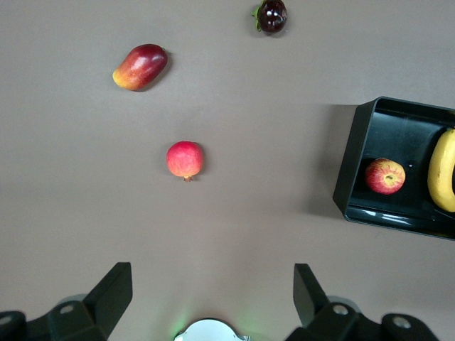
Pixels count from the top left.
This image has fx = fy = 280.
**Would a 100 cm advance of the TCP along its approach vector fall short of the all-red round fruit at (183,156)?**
No

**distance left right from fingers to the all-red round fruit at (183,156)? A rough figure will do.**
It's 8 cm to the left.

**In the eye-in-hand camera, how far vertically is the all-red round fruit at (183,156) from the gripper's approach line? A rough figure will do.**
I'd say 6 cm up.

